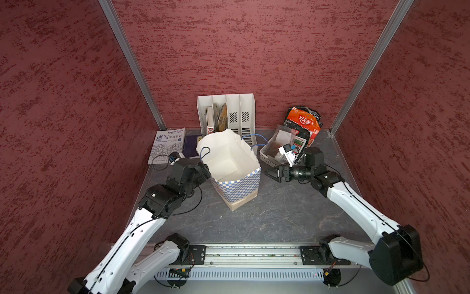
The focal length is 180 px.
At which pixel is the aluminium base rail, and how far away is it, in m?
(215, 255), 0.766 m
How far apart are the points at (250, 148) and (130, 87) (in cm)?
69.5
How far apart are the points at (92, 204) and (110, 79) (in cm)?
51.8
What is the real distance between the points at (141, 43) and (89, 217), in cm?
78.0
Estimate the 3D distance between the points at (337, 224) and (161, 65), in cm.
117.8
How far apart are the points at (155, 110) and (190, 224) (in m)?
0.72
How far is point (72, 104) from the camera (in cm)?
58.8
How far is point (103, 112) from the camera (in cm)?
72.6
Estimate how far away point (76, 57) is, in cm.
60.2
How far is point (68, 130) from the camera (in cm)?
58.1
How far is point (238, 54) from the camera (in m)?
0.87
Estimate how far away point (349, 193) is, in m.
0.53
